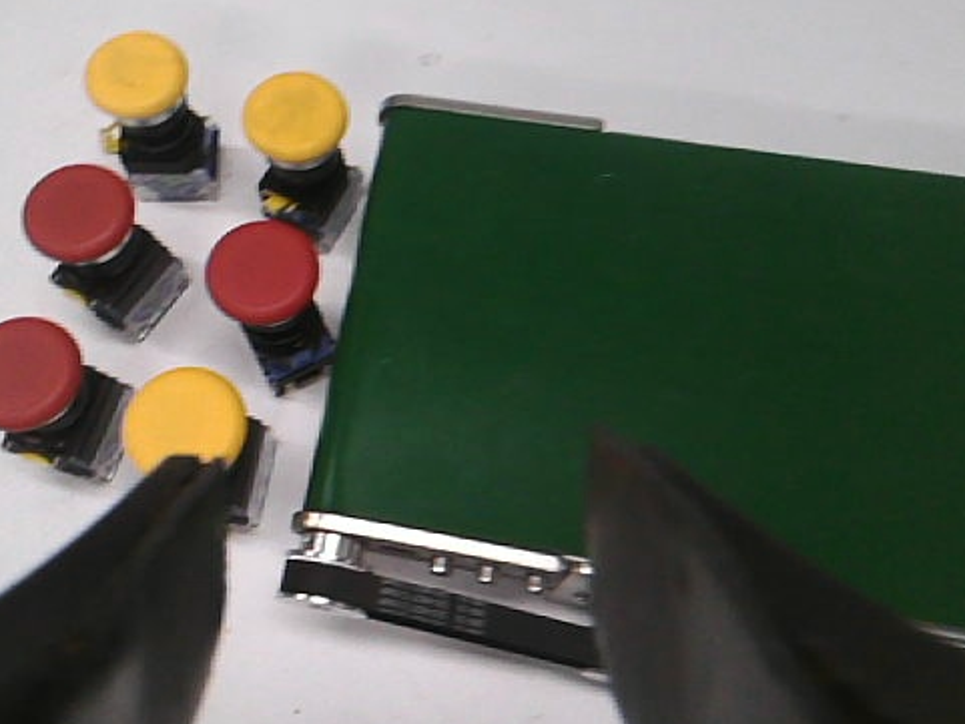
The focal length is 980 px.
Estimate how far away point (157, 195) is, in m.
0.417
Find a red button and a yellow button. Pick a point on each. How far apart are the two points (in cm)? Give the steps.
Red button: at (21, 372), depth ~ 31.2 cm
Yellow button: at (135, 75), depth ~ 35.9 cm
Difference in the image plane ~ 10.6 cm
Depth difference = 35.9 - 31.2 = 4.7 cm
Total distance = sqrt(difference in the image plane**2 + depth difference**2) = sqrt(10.6**2 + 4.7**2) = 11.6 cm
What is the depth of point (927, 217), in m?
0.330
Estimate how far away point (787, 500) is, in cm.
29.3
